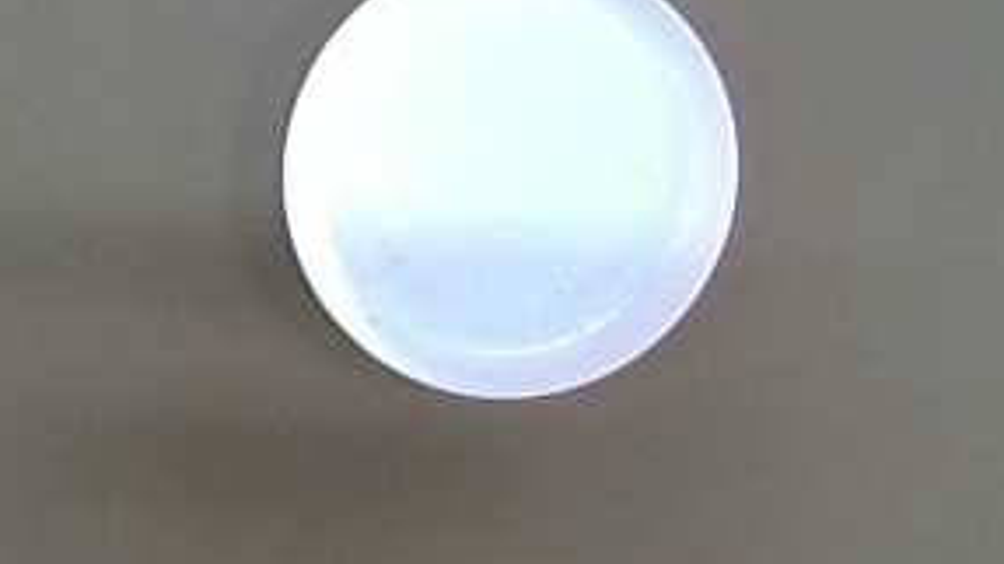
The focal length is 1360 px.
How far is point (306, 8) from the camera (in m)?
0.549
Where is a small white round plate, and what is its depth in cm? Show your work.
Location: (512, 155)
Endpoints: (285, 171), (736, 171)
Size in the image = 736 − 285 = 451 px
Actual size ≈ 18.5 cm
Distance from the camera = focal length × actual size / size in the image = 1360 × 18.5 / 451 = 55.8 cm
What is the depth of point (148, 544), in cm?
58.6
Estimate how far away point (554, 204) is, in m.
0.567
